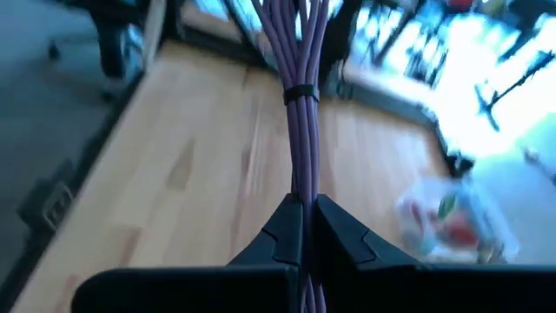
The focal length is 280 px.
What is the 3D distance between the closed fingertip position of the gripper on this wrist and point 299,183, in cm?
1.3

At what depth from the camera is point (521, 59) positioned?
10.799 ft

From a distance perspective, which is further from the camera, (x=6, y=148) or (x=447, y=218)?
(x=6, y=148)

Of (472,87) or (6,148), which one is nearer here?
(6,148)

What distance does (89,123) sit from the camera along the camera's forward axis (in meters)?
1.341

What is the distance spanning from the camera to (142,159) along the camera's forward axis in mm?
450

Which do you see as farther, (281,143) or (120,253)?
(281,143)

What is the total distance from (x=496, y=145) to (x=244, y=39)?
2884mm

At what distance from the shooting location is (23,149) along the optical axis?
1.174 m

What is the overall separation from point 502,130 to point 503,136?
0.108 m

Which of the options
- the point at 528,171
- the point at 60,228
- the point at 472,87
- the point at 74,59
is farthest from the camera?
the point at 472,87

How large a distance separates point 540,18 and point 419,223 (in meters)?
2.726

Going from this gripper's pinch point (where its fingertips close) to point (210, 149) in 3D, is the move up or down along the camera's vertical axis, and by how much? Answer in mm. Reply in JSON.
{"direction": "up", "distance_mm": 31}

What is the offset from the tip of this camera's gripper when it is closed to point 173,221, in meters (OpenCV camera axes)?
(-0.172, 0.076, 0.303)

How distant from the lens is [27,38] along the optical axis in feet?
4.907

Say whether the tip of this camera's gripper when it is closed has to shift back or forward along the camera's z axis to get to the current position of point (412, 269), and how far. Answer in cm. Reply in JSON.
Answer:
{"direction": "back", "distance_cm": 7.1}

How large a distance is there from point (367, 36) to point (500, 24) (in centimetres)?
113.1

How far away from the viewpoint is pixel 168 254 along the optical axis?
0.386 metres

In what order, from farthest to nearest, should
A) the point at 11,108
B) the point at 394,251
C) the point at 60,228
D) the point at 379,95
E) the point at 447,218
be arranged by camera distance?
the point at 11,108
the point at 379,95
the point at 447,218
the point at 60,228
the point at 394,251

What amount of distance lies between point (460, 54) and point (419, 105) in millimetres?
3471

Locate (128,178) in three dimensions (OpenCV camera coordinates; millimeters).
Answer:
(-235, 33, 425)

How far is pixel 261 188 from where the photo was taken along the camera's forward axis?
497 millimetres

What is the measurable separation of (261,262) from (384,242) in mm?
31

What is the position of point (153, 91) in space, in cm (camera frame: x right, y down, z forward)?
(-24.7, -12.4, 53.4)

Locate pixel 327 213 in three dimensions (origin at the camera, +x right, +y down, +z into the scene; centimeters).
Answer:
(1.4, 1.7, 8.6)

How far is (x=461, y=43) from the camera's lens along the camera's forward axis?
351.7cm

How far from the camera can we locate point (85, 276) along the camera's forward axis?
341 millimetres
